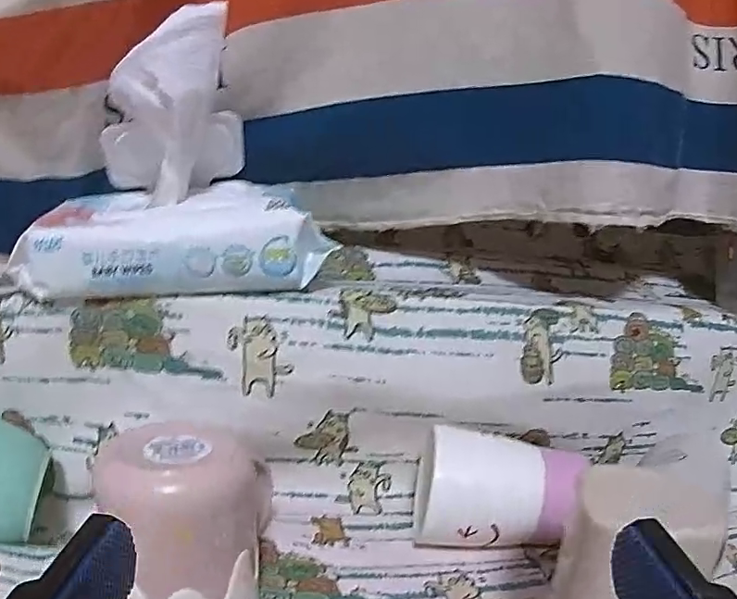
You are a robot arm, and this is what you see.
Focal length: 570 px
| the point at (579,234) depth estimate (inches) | 22.6 |
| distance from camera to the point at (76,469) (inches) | 14.2 |
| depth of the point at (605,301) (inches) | 17.1 |
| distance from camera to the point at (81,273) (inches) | 13.1 |
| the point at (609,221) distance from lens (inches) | 14.9 |
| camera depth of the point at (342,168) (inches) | 17.4 |
